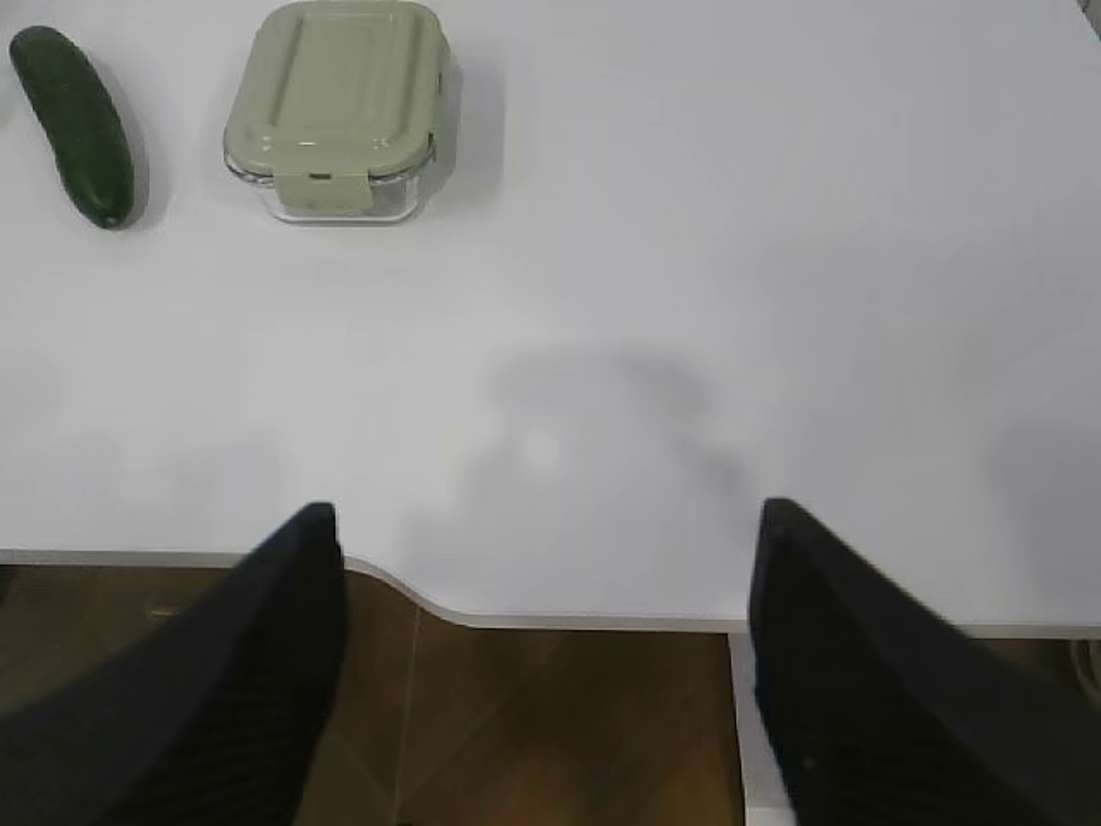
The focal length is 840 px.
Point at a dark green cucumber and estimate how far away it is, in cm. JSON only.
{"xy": [74, 126], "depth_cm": 45.8}
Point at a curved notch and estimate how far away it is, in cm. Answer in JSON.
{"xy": [432, 603], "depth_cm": 34.7}
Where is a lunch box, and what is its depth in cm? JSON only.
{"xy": [339, 107], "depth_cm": 43.3}
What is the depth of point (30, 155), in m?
0.490
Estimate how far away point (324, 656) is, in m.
0.108
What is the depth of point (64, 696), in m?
0.075
